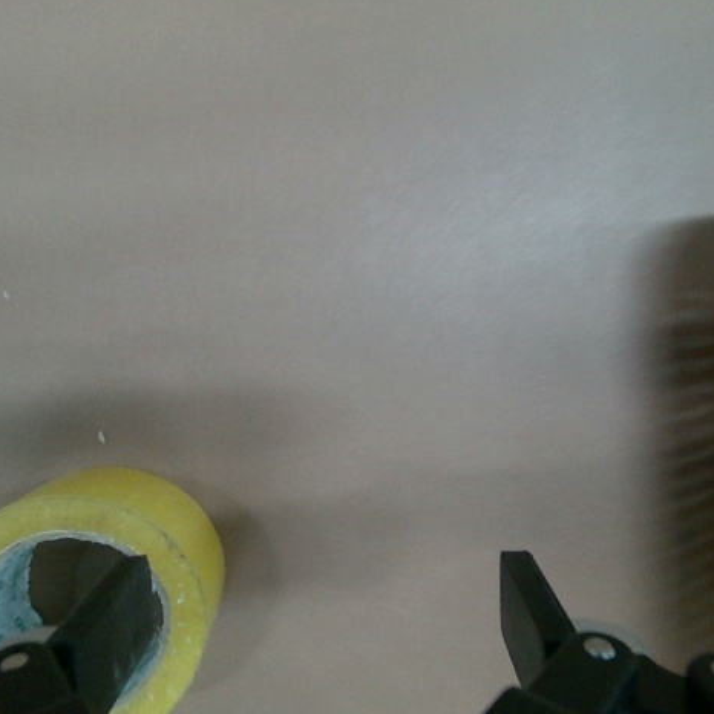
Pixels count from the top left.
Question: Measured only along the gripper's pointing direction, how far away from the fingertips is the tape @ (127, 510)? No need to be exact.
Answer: 6 cm

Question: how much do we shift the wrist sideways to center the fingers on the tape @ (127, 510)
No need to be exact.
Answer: left by 8 cm

